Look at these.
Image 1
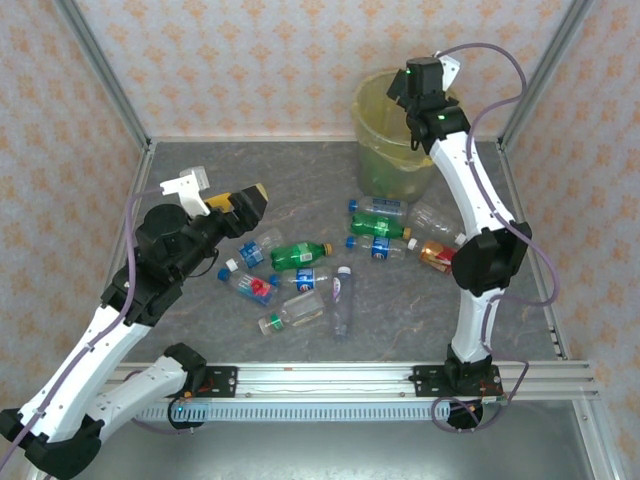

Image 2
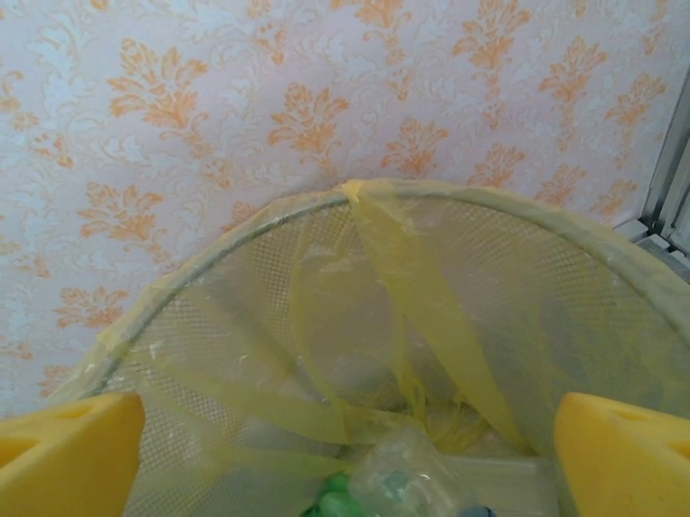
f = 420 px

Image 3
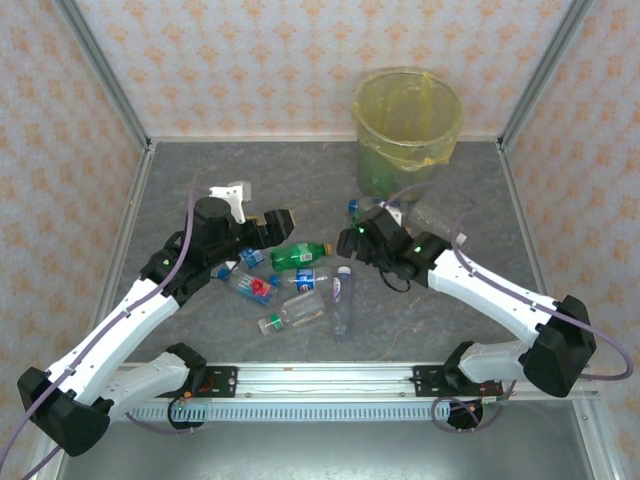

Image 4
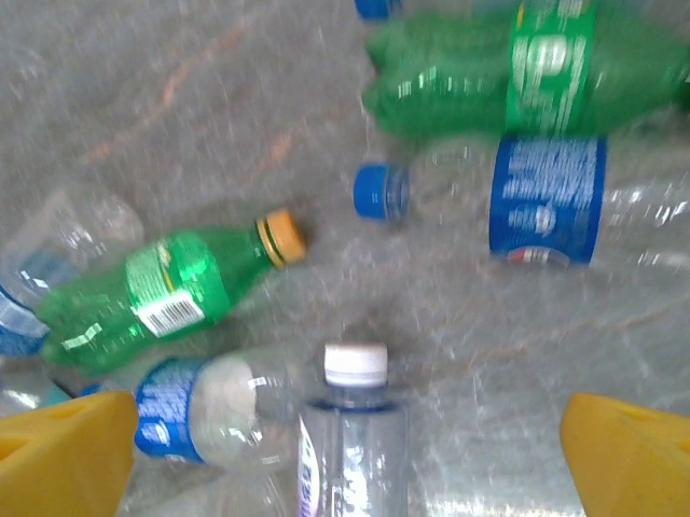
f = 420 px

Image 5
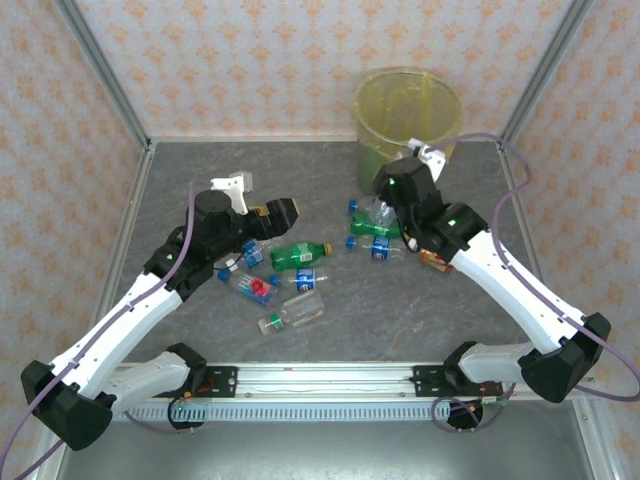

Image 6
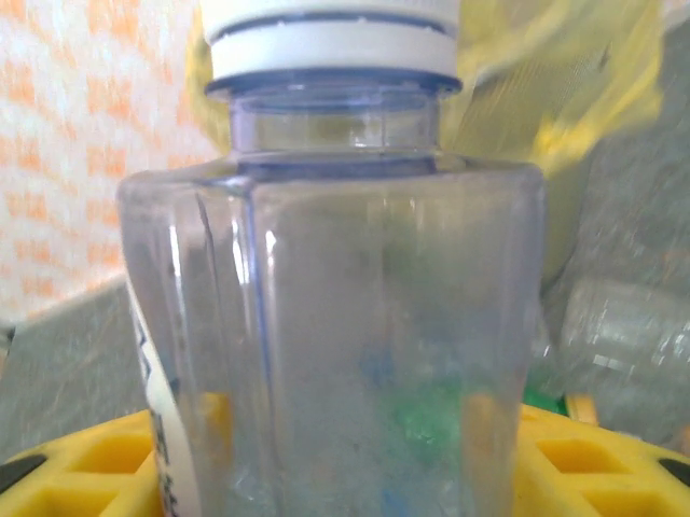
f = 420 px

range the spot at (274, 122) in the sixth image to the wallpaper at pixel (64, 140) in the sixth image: 56.8 cm
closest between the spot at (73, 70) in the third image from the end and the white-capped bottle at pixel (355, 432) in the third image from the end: the white-capped bottle at pixel (355, 432) in the third image from the end
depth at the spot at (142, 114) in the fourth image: 32.5 cm
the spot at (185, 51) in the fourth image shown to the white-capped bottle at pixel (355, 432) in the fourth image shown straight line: 29.6 cm
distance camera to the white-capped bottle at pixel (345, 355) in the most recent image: 5.9 cm
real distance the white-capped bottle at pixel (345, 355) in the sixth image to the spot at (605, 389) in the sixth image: 35.3 cm
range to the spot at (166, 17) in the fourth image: 32.8 cm
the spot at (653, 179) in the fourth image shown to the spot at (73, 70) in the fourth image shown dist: 42.6 cm
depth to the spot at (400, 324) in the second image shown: 28.5 cm
